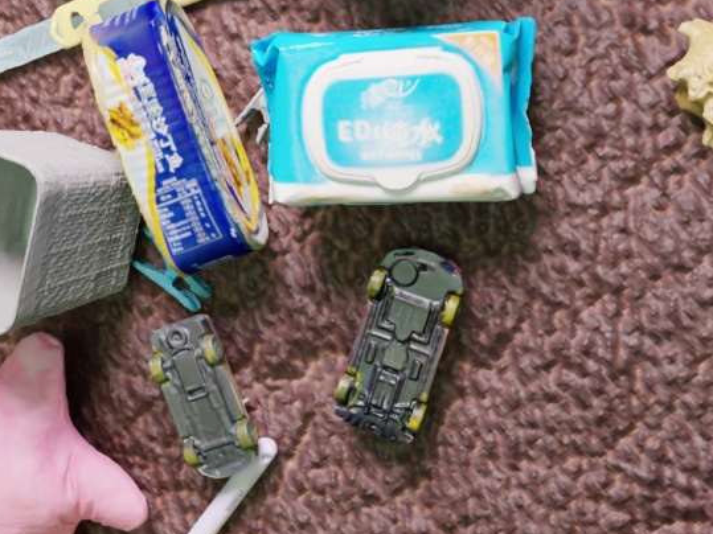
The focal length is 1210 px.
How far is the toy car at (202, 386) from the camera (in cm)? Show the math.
Opposite edges: (171, 323), (232, 475)
Physical span ≈ 9.3 cm
Span in the image = √((232 − 171)² + (475 − 323)²) = 164 px
Depth = focal length × physical span ÷ span in the image = 1210 × 9.3 ÷ 164 = 68.6 cm
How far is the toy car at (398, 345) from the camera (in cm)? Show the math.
Opposite edges: (428, 250), (369, 431)
Physical span ≈ 10.1 cm
Span in the image = √((428 − 369)² + (431 − 250)²) = 190 px
Depth = focal length × physical span ÷ span in the image = 1210 × 10.1 ÷ 190 = 64.3 cm
